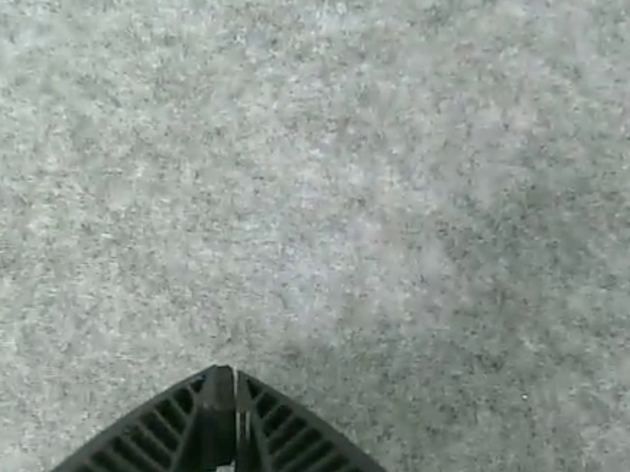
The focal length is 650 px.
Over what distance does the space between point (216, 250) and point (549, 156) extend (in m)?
0.10

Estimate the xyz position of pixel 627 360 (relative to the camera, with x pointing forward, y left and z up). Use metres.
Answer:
(0.170, -0.080, -0.032)

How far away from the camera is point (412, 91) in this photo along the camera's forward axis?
19.2cm

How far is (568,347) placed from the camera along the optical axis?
17.0cm

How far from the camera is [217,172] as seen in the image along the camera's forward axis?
177mm

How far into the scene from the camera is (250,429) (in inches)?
4.36

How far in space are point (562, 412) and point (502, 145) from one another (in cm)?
7.4

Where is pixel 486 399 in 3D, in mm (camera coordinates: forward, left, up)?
(162, -42, -40)

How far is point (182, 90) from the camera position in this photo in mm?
185

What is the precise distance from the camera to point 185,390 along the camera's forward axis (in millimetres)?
118

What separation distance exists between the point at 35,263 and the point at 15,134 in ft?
0.12

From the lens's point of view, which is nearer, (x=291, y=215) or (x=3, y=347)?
(x=3, y=347)

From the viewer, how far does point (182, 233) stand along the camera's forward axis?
0.17 m

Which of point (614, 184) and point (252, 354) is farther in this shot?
point (614, 184)

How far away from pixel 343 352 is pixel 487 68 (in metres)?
0.10

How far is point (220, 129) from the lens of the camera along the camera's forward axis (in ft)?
0.60

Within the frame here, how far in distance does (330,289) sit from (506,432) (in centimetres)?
5.5

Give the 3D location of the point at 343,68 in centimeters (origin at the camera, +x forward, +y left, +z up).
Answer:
(19.3, -0.8, 4.8)

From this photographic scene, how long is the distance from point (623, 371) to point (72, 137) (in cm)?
15.7

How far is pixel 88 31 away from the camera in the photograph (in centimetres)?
19.0

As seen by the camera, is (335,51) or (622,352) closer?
(622,352)
